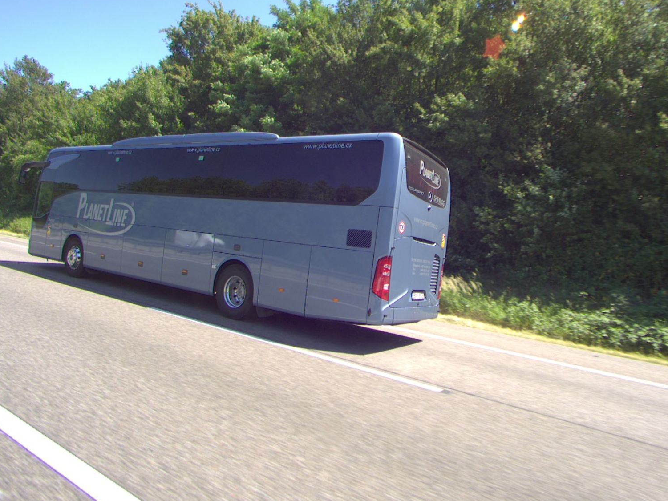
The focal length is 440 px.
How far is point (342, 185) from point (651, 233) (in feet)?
36.7

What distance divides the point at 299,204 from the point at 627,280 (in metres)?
12.6

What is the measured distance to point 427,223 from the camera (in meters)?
6.35

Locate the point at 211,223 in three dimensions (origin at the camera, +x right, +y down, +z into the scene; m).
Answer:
(-2.44, -0.52, 9.03)

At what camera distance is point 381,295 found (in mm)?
6683

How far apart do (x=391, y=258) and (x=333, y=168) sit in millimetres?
1974

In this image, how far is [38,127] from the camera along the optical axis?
3616cm

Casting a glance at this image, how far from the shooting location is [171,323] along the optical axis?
311 inches

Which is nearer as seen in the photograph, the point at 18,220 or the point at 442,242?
the point at 442,242

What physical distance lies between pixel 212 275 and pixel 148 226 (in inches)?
93.8

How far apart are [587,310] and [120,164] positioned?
13891 millimetres

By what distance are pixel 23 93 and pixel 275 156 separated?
49.0 meters

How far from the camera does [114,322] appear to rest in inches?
288

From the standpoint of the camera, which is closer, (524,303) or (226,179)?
(226,179)

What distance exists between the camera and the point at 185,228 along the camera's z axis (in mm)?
9501

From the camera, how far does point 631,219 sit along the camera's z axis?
47.2 feet

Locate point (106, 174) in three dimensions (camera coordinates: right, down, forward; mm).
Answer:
(-5655, -1827, 11489)

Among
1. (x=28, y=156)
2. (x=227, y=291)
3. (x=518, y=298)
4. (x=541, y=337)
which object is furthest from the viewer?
(x=28, y=156)

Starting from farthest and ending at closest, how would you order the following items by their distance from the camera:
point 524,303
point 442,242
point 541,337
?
point 524,303
point 541,337
point 442,242

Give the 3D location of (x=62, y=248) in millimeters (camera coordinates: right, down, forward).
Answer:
(-7228, -29, 12377)

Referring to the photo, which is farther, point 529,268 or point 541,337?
point 529,268

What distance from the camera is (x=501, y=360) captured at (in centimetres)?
773

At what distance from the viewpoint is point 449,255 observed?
247 inches
